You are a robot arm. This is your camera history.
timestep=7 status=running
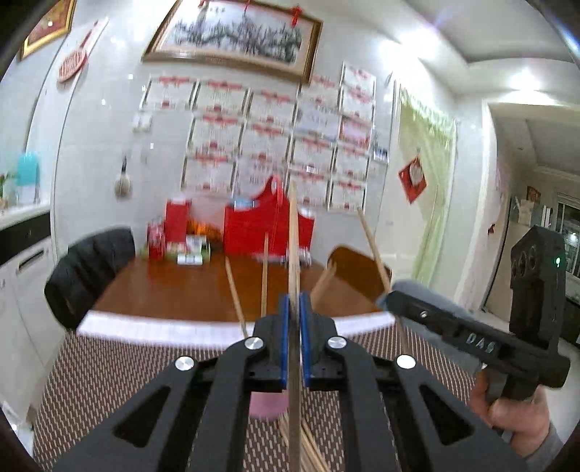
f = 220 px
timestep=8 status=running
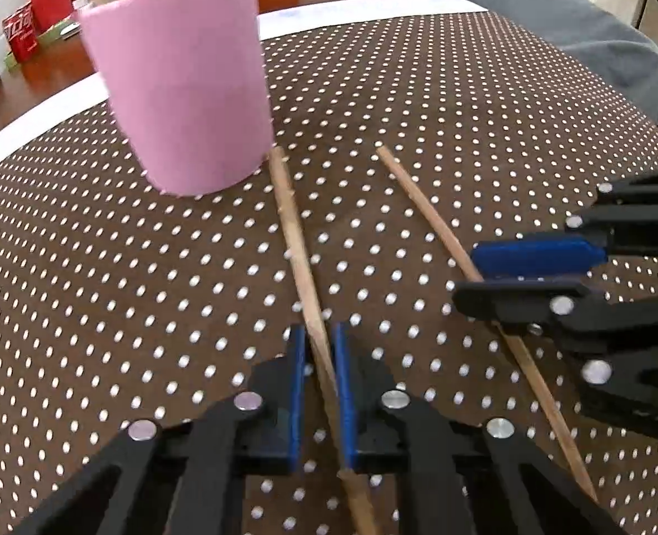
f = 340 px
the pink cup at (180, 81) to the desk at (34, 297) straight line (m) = 0.14
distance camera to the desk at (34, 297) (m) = 0.14
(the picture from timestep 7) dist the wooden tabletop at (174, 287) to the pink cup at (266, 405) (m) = 0.47
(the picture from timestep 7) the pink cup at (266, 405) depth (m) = 0.24
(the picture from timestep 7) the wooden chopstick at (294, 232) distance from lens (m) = 0.16
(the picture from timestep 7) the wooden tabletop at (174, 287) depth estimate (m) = 0.58
